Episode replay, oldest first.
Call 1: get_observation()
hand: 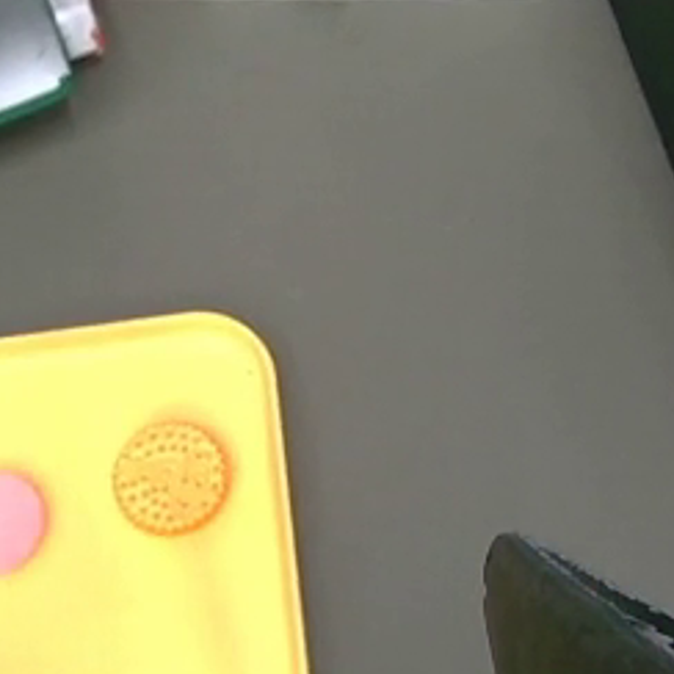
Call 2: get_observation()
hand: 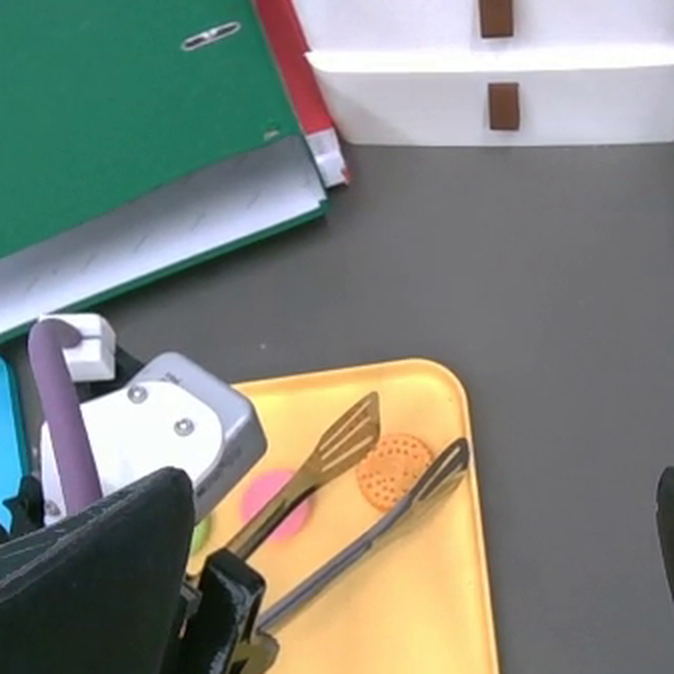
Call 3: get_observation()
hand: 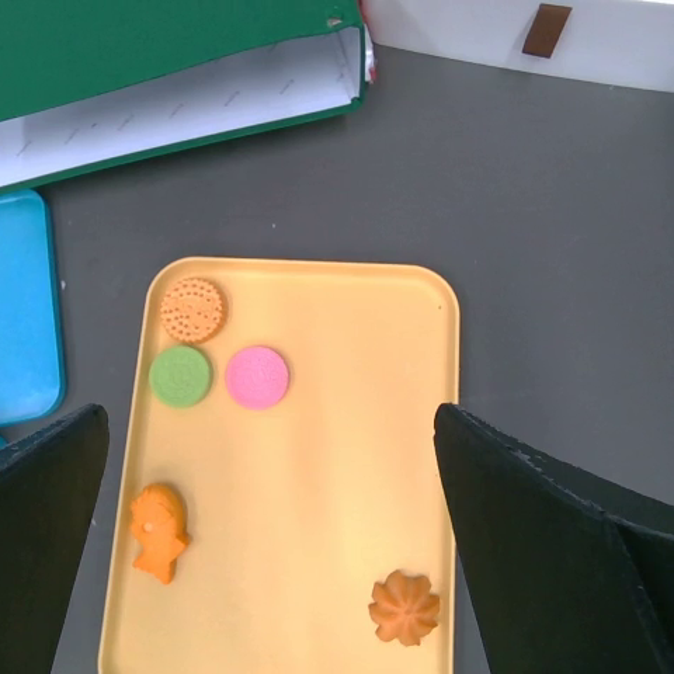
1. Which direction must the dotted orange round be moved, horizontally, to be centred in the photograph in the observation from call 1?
Right.
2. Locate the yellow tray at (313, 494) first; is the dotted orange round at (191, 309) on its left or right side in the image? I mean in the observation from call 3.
Left.
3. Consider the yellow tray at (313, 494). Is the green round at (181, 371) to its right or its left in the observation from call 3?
Left.
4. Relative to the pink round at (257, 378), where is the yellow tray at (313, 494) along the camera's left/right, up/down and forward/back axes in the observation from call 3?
3.8 cm right, then 7.7 cm down, then 1.7 cm back.
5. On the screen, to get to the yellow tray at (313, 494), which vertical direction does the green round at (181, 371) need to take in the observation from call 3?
Down.
